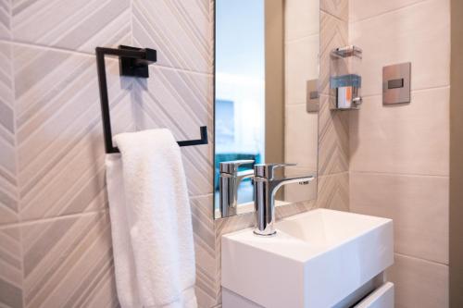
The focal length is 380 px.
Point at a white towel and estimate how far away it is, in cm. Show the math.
Position in the image: (151, 222)
Edge pixels: (142, 131), (158, 305)
Size in the image = √((158 - 142)² + (305 - 131)²) = 175 px
Physical size ≈ 30.2 cm
Distance from the camera = focal length · physical size / size in the image = 380 · 30.2 / 175 = 65.6 cm
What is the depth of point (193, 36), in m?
0.813
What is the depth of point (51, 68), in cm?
64.2
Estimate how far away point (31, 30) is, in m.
0.624
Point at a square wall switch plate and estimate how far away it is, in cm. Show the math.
Position in the image: (396, 83)
Edge pixels: (393, 103), (399, 64)
Size in the image = √((399 - 393)² + (103 - 64)²) = 39 px
Physical size ≈ 11.9 cm
Distance from the camera = focal length · physical size / size in the image = 380 · 11.9 / 39 = 115.9 cm
